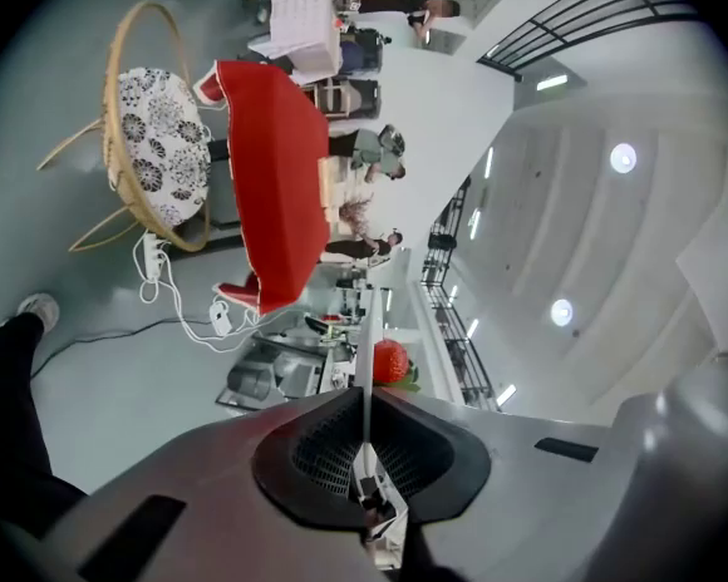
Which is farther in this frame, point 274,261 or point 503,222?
point 503,222

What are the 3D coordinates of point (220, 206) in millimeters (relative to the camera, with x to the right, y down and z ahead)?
(-953, -570, 1028)

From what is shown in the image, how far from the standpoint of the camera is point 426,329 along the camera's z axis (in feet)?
14.560

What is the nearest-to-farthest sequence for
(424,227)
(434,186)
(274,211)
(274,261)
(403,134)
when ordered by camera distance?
1. (274,211)
2. (274,261)
3. (403,134)
4. (434,186)
5. (424,227)

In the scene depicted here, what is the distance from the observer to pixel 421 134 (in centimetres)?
275.3

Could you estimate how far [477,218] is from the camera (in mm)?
6135

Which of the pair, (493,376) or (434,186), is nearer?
(434,186)

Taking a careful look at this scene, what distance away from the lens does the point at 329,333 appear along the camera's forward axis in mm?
1807

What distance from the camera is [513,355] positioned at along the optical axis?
4.661 metres

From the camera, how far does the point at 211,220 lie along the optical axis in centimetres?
97.1

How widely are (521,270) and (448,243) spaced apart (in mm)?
2375

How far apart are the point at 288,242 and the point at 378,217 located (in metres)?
3.549

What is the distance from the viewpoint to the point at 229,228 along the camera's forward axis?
1.043 meters

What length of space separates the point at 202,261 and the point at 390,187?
3.380m

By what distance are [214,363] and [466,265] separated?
7610 mm

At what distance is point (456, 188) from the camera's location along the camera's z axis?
11.071 ft

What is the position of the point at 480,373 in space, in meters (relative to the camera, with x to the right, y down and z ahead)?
(2.866, 2.020, 4.051)

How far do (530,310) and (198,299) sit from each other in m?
6.687

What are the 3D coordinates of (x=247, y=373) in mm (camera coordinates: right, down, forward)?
(-889, 629, 1253)

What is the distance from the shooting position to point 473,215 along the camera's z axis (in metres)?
6.085

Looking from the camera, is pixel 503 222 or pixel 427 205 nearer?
pixel 427 205

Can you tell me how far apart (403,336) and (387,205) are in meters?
2.946

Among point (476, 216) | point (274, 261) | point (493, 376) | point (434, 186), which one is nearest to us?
point (274, 261)
